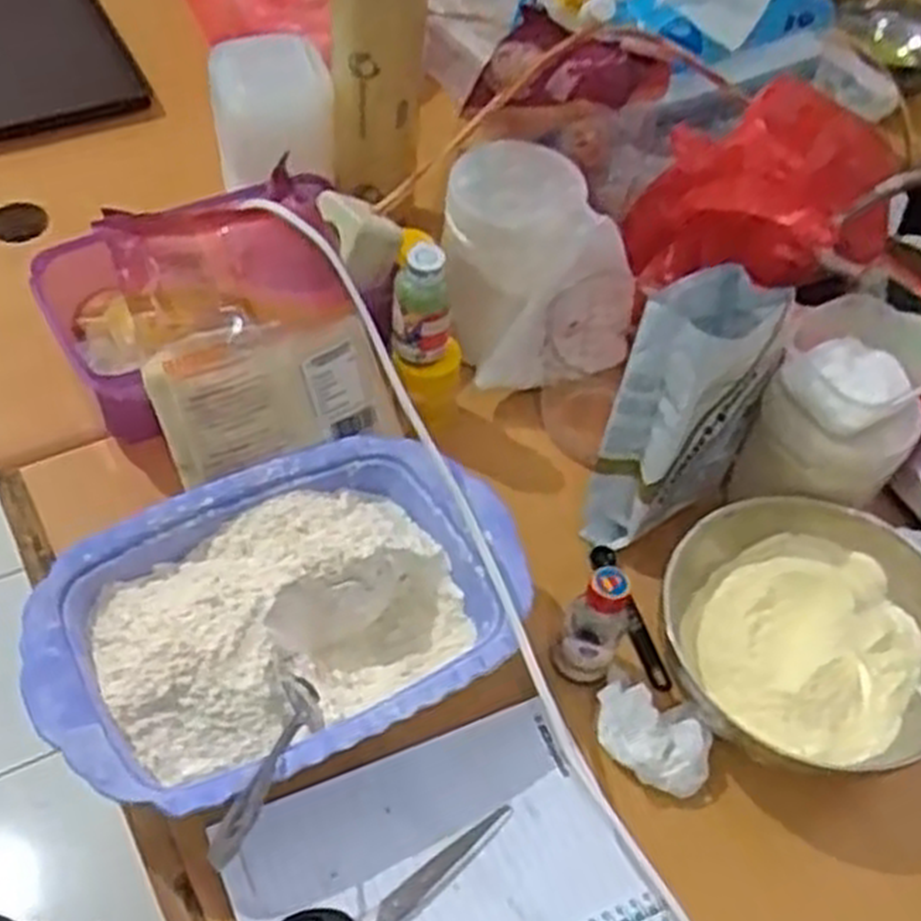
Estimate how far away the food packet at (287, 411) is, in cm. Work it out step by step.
Endpoints: (159, 424), (379, 367)
True span ≈ 13.6 cm
Apparent span = √((379 − 159)² + (424 − 367)²) = 227 px
Focal length ≈ 1010 px
Distance from the camera = focal length × true span ÷ apparent span = 1010 × 13.6 ÷ 227 = 60.5 cm
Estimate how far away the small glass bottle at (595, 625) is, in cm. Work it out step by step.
Endpoints: (617, 566), (572, 682)
True span ≈ 7.1 cm
Apparent span = √((617 − 572)² + (682 − 566)²) = 124 px
Distance from the camera = focal length × true span ÷ apparent span = 1010 × 7.1 ÷ 124 = 57.8 cm
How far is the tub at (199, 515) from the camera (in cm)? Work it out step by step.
Endpoints: (32, 722), (510, 514)
True span ≈ 29.7 cm
Apparent span = √((510 − 32)² + (722 − 514)²) = 521 px
Distance from the camera = focal length × true span ÷ apparent span = 1010 × 29.7 ÷ 521 = 57.6 cm
